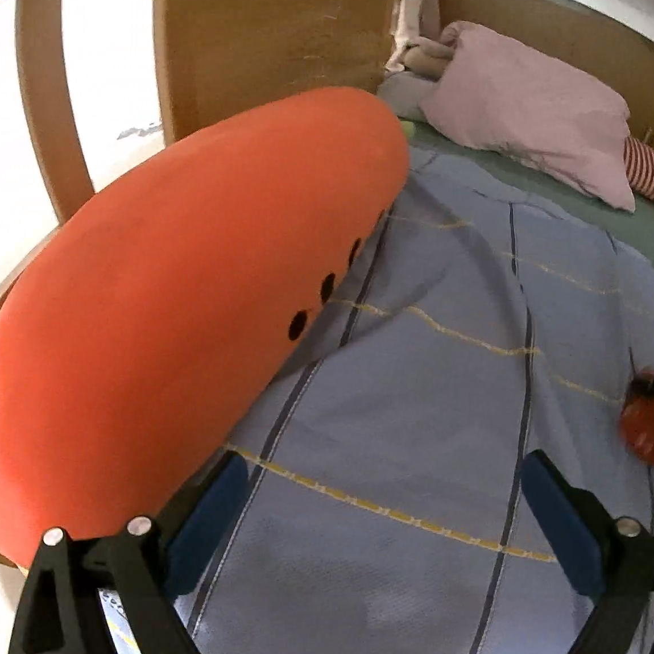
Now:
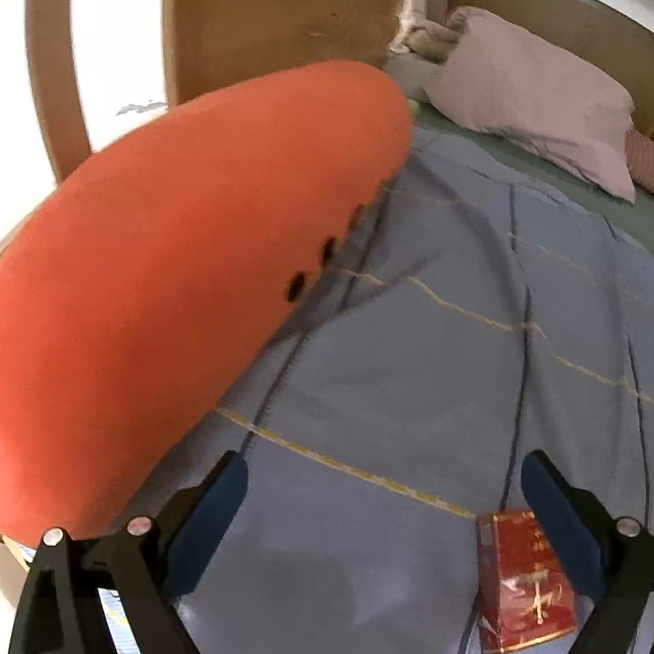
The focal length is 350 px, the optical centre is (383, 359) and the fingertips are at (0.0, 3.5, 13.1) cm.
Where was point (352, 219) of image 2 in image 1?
[351, 253]
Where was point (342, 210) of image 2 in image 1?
[341, 243]
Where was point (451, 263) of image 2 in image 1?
[452, 288]
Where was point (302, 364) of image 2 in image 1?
[307, 398]
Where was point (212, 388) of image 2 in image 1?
[218, 426]
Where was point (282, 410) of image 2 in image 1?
[288, 444]
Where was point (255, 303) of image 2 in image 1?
[259, 345]
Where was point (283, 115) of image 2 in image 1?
[281, 151]
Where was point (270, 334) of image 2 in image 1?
[273, 371]
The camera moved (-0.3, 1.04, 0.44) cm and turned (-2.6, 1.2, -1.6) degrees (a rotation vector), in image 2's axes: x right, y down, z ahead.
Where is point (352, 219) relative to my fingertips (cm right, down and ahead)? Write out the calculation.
Match in image 1: (351, 253)
Lens distortion: too large to triangulate
Estimated depth ~ 22.3 cm
Right of the camera ~ -2.1 cm
Down from the camera ~ -9.5 cm
Offset = (right, down, depth) - fingertips = (-2.1, -9.5, 22.3) - (0.0, 3.5, 13.1) = (-2.1, -13.0, 9.2) cm
Between the fingers? no
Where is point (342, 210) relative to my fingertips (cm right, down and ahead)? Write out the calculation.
Match in image 1: (341, 243)
Lens distortion: too large to triangulate
Estimated depth ~ 20.0 cm
Right of the camera ~ -2.6 cm
Down from the camera ~ -9.1 cm
Offset = (right, down, depth) - fingertips = (-2.6, -9.1, 20.0) - (0.0, 3.5, 13.1) = (-2.6, -12.6, 6.9) cm
Between the fingers? no
